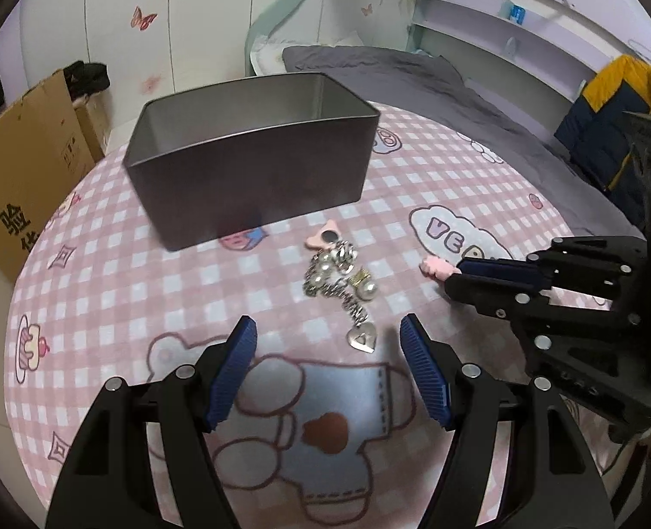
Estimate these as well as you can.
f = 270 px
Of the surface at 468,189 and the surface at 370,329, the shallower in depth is the surface at 370,329.
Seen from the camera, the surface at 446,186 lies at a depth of twenty-one centimetres.
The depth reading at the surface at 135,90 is seventy-eight centimetres.
